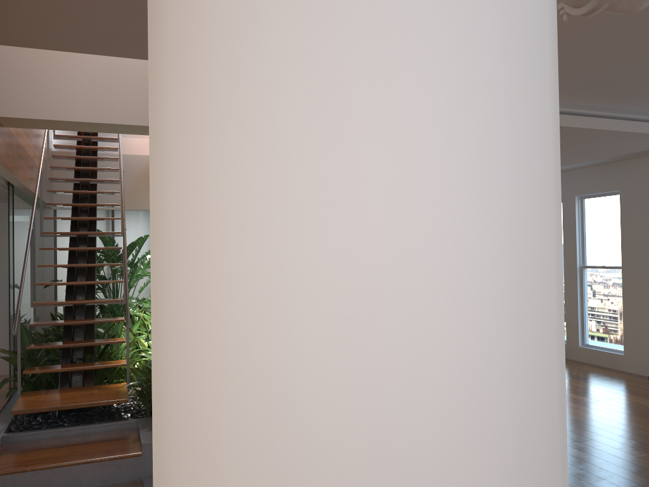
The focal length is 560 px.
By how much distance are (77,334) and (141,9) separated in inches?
136

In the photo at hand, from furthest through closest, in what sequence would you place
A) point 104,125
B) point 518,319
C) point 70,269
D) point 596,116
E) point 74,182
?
point 74,182
point 70,269
point 596,116
point 104,125
point 518,319

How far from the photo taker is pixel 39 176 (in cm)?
567

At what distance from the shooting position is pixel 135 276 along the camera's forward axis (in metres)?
7.05

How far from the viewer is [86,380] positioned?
4.65 metres

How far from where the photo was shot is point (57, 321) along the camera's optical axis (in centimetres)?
495

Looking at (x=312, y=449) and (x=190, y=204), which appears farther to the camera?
(x=190, y=204)

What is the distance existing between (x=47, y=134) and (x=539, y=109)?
23.5 ft

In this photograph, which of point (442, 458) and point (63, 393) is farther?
point (63, 393)

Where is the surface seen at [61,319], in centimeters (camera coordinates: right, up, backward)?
(-300, -86, -640)

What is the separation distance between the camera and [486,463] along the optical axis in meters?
0.33

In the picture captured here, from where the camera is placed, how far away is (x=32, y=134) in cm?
582

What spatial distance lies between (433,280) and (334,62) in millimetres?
135

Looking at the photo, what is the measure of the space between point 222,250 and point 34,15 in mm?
2813

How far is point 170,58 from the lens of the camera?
1.22 feet

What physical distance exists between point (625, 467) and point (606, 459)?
0.16m

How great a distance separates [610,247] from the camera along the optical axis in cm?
756

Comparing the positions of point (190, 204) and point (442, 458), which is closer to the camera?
point (442, 458)

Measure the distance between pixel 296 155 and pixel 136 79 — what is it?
4.36 meters

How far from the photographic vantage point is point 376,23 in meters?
0.32

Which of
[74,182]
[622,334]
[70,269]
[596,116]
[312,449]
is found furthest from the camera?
[622,334]

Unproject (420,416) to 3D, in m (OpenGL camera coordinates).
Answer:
(0.05, -0.10, -0.31)

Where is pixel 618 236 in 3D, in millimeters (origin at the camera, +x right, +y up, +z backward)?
(3890, 88, -7442)
